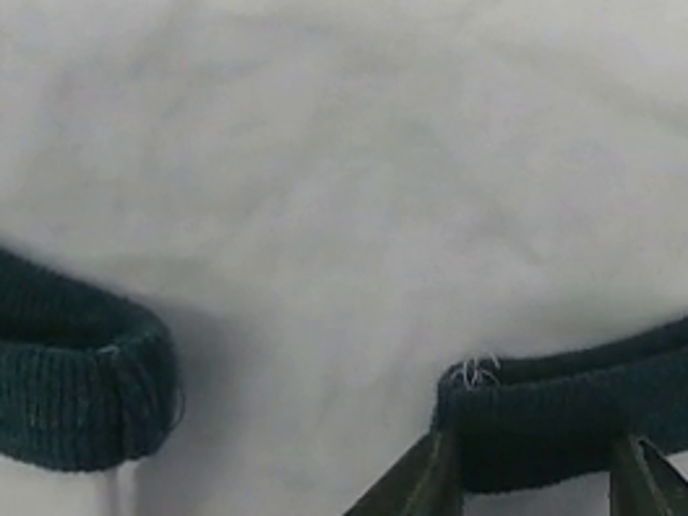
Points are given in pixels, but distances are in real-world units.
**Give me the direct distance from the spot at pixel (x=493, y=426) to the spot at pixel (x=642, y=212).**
4.0 cm

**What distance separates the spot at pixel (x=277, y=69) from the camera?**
15.9 cm

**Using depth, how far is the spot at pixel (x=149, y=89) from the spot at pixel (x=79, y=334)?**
3.8 cm

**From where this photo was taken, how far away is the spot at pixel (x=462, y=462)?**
15.5 cm

